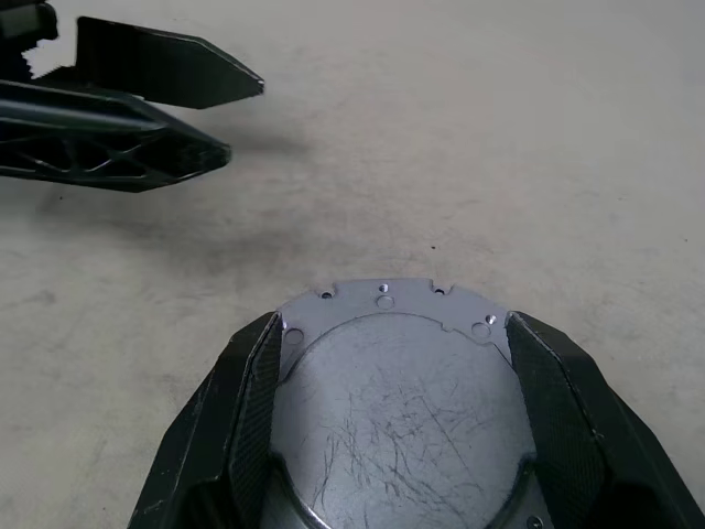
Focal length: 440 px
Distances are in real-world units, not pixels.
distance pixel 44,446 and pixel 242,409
3.2in
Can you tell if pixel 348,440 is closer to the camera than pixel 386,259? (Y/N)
Y
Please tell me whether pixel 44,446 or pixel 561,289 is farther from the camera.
Pixel 561,289
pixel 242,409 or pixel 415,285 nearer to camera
Pixel 242,409
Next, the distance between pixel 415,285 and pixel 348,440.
1.9in
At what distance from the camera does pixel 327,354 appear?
4.1in
